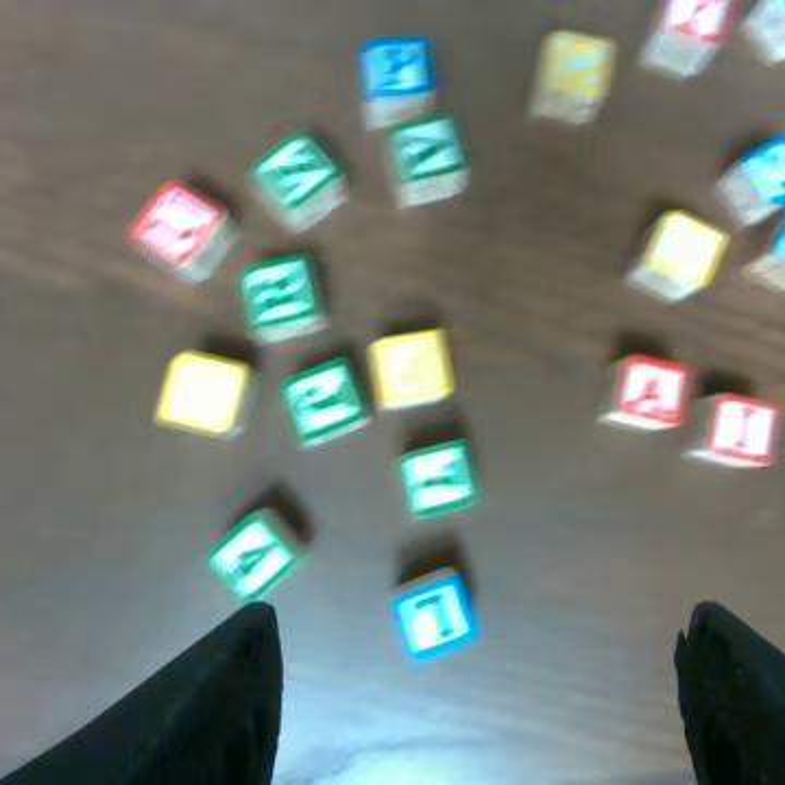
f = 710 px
camera depth of the yellow block at (206, 380) (inches): 12.3
sideways move to the cube at (182, 232) (inches; count right as positive): -5.2
the yellow block at (206, 380) left-right relation to gripper: left
end effector to the cube at (182, 232) axial (inches): 9.7
